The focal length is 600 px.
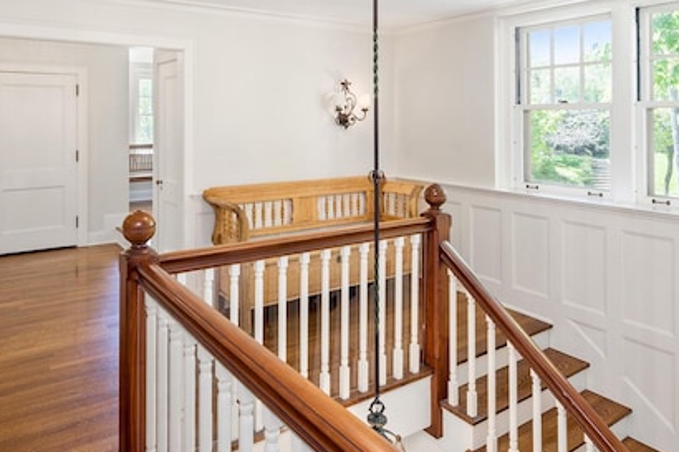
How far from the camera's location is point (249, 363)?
1.25m

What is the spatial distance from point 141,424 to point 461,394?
83.4 inches

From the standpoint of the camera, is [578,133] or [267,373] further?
[578,133]

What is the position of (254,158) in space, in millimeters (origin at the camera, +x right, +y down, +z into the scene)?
(-693, -545, 4819)

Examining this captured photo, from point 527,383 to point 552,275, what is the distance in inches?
35.3

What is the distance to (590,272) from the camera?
166 inches

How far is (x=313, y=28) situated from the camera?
507cm

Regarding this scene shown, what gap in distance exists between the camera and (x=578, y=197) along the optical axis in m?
4.43

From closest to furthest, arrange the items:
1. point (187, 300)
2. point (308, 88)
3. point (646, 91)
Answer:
point (187, 300) < point (646, 91) < point (308, 88)

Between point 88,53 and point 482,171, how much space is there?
4.69 metres

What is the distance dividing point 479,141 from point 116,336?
10.4ft

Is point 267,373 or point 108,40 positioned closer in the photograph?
point 267,373

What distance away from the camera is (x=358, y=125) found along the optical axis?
547 cm

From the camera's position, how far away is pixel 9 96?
20.6ft

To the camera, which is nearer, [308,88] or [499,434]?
[499,434]

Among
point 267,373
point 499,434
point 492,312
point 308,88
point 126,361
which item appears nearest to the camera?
point 267,373

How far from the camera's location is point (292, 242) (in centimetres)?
261

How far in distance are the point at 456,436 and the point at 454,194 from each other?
7.69 feet

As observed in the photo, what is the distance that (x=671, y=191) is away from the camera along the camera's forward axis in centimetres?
401

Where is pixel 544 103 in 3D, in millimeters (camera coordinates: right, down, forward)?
(1531, -920, 4702)

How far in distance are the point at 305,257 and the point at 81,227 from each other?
5088mm

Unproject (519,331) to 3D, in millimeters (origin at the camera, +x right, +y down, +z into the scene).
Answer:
(795, 475, 2731)

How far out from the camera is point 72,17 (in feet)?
12.6
